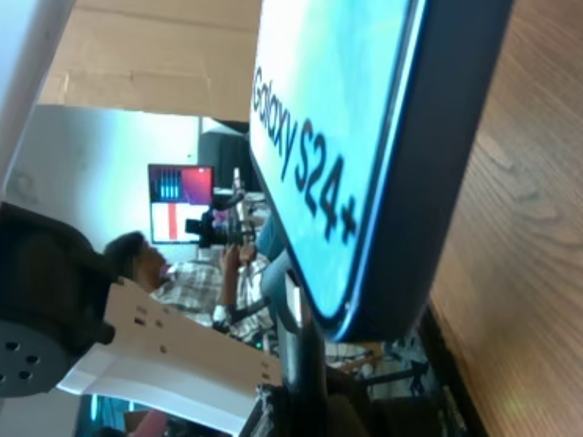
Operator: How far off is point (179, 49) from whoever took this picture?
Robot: 0.751 meters
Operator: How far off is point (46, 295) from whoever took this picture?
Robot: 0.280 meters
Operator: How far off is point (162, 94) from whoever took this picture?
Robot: 0.787 meters
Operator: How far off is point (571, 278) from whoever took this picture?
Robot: 0.335 meters
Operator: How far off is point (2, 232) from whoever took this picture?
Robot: 0.290 meters
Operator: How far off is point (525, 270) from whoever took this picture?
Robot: 0.384 meters
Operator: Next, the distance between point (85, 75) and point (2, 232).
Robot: 0.547 meters
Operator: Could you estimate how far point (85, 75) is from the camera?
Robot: 0.770 meters
